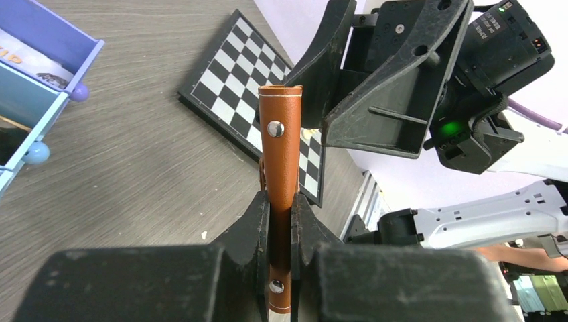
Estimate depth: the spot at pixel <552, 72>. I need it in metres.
about 0.577 m
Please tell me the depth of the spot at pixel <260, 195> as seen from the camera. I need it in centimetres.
about 13.2 cm
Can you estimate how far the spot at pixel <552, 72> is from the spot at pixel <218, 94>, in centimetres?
about 66.1 cm
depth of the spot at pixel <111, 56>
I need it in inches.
about 14.2 in
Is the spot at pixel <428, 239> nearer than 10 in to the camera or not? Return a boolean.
false
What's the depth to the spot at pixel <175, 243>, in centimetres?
about 32.6 cm
